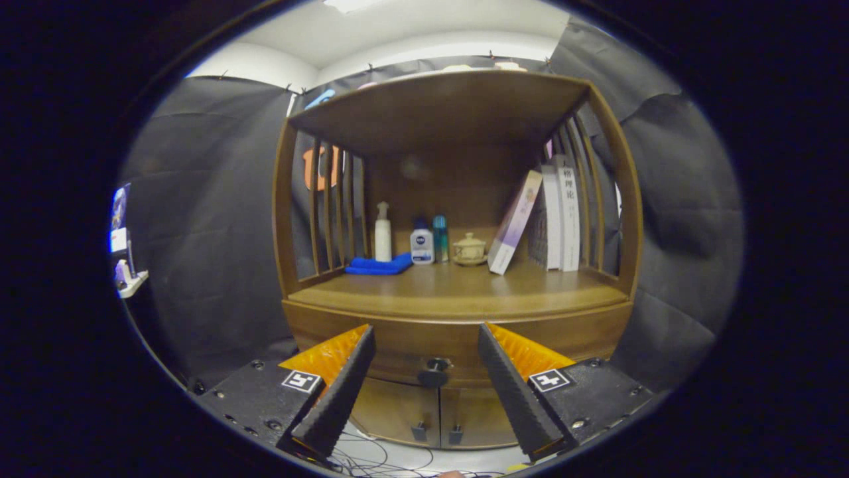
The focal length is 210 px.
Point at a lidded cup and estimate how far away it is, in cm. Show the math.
Position in the image: (469, 249)
Opposite edges: (453, 248), (485, 248)
Apparent size = 485 - 453 = 32 px
True size ≈ 7.7 cm
Distance = focal length * true size / apparent size = 210 * 7.7 / 32 = 50.5 cm
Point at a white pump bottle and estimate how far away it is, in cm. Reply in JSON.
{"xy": [383, 236], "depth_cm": 55.8}
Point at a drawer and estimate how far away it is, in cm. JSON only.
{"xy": [438, 345], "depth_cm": 22.7}
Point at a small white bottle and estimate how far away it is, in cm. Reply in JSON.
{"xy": [421, 246], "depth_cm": 54.8}
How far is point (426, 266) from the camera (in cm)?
52.1
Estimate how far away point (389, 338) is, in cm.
24.0
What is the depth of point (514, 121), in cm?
35.5
